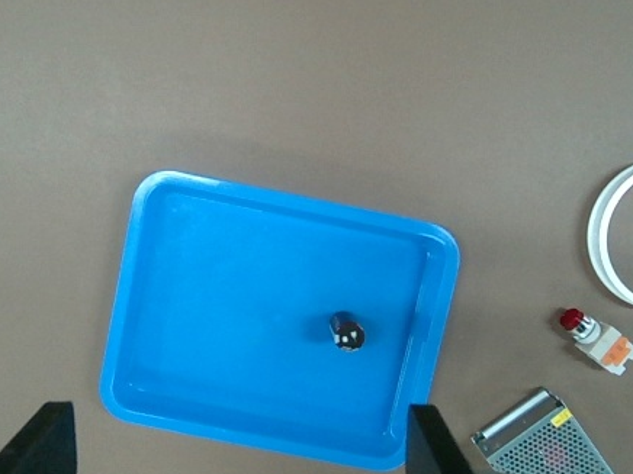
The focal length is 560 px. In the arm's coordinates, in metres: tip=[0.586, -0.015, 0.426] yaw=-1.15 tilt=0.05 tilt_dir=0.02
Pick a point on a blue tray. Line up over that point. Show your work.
Blue tray: at (237, 271)
Where the gripper would land: (259, 265)
Offset right in the picture ≈ -0.024 m
Offset up in the picture ≈ -0.007 m
Picture right, in the arm's axes = (cos(yaw), sin(yaw)) = (cos(-1.15), sin(-1.15)) = (0.408, -0.913)
Picture up, in the arm's axes = (-sin(yaw), cos(yaw)) = (0.913, 0.408)
Move = offset right × picture right + offset up × picture up = -0.024 × (0.408, -0.913) + (-0.007) × (0.913, 0.408) = (-0.016, 0.019) m
Target = tip + move = (0.586, -0.015) + (-0.016, 0.019) = (0.570, 0.004) m
Length of the move = √((-0.016)² + 0.019²) = 0.025 m
Lined up before the move (within 0.02 m)? 0.025 ≥ 0.02, so no
